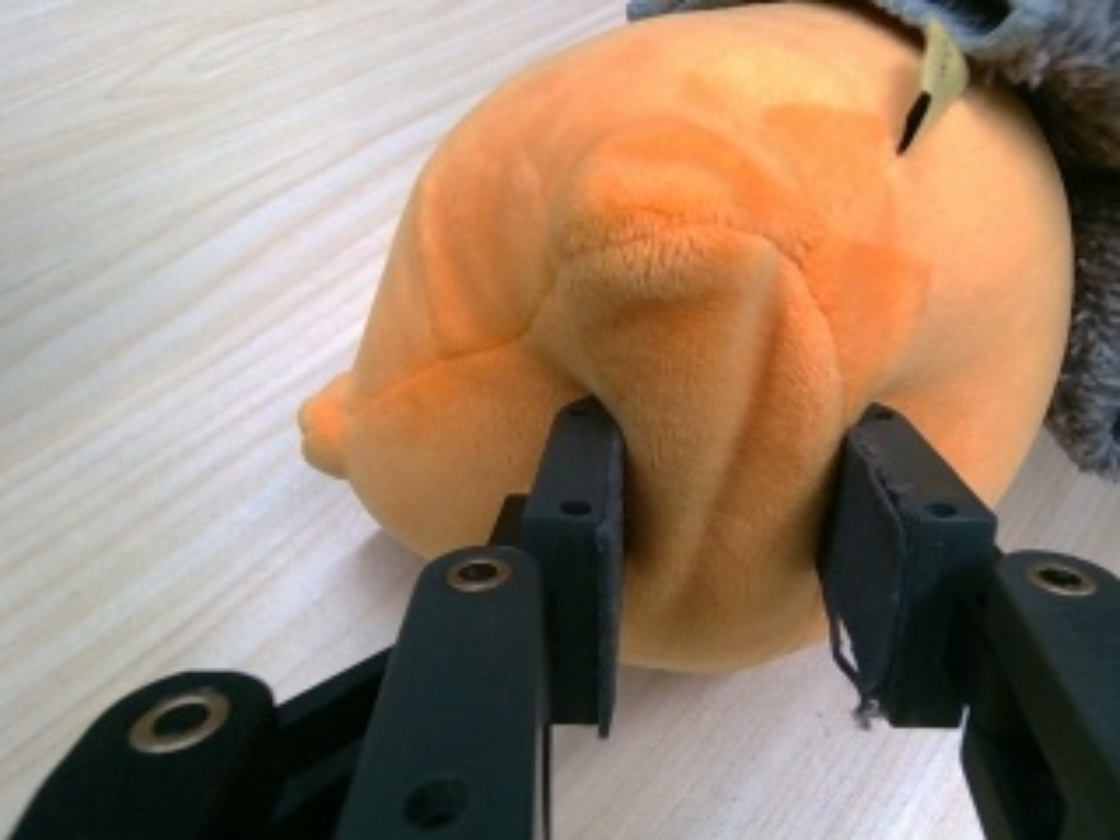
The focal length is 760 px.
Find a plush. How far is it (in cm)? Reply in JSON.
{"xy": [733, 257], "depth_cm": 8.3}
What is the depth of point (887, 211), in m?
0.110
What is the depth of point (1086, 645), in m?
0.061
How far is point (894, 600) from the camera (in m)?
0.077
